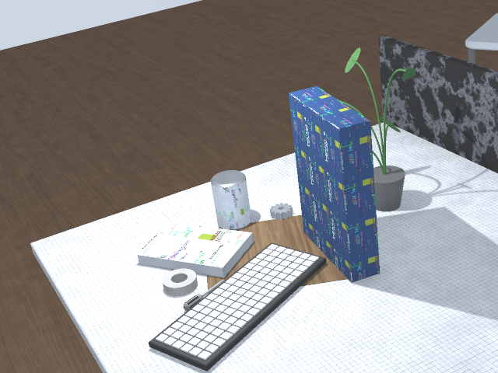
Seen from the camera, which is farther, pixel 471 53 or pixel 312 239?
pixel 471 53

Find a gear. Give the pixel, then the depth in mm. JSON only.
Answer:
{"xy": [281, 211], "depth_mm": 1693}

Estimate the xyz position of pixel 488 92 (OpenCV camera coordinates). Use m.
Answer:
(0.514, -0.201, 1.706)

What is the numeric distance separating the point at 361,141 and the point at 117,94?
3267 millimetres

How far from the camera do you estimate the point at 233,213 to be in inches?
65.25

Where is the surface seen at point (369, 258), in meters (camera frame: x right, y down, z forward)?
(0.219, 0.131, 1.445)

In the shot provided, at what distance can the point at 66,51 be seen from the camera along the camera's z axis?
211.36 inches

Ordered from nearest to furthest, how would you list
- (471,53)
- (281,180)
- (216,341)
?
(216,341) < (281,180) < (471,53)

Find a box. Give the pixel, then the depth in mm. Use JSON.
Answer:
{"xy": [336, 181], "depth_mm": 1388}

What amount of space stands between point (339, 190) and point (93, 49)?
423.1 cm

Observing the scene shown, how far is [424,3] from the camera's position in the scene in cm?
531.8

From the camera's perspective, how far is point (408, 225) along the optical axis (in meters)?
1.61

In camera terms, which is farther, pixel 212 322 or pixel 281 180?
pixel 281 180

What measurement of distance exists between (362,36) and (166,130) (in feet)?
5.23

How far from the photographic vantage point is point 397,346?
1.28m

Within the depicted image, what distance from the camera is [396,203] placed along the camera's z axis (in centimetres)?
166.5

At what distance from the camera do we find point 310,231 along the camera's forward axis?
1.59 metres

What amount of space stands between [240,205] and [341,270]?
28.4cm

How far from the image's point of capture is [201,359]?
4.229 ft
